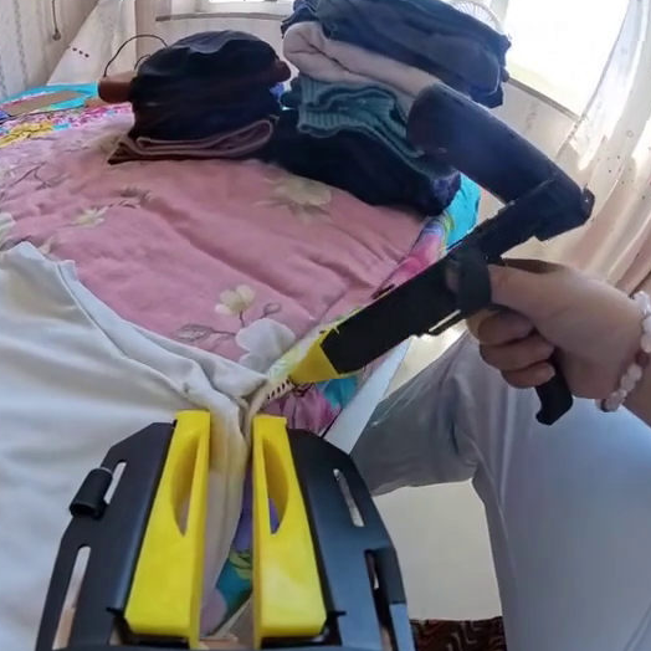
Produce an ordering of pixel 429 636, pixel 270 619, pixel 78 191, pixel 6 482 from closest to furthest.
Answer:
1. pixel 270 619
2. pixel 6 482
3. pixel 429 636
4. pixel 78 191

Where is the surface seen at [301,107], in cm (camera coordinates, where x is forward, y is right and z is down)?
(56.3, -2.1, -37.9)

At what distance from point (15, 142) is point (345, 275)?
1017 mm

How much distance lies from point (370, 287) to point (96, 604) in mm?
416

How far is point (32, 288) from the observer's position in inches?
10.08

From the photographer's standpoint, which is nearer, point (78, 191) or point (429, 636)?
point (429, 636)

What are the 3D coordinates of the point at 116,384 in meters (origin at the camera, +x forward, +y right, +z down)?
(0.224, -0.153, 0.039)

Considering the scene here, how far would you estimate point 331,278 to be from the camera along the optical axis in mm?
413

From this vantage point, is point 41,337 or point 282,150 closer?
point 41,337

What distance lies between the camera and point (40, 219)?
39.3cm

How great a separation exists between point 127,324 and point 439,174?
53.9 cm

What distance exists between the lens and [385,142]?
0.545m

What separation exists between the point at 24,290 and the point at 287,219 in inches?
13.47

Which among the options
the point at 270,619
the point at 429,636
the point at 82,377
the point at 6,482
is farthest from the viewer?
the point at 429,636

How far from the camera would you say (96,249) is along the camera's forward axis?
352 mm

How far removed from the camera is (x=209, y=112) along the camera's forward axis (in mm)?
572

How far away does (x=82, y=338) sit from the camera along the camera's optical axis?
0.762 feet

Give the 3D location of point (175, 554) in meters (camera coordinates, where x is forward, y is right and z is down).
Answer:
(0.058, -0.030, 0.048)

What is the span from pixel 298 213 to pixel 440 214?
291 mm

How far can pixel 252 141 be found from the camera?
62.2 centimetres

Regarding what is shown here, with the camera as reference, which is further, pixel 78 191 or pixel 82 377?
pixel 78 191

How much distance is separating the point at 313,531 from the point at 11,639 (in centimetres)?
21.8

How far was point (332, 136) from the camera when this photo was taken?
55.0 centimetres
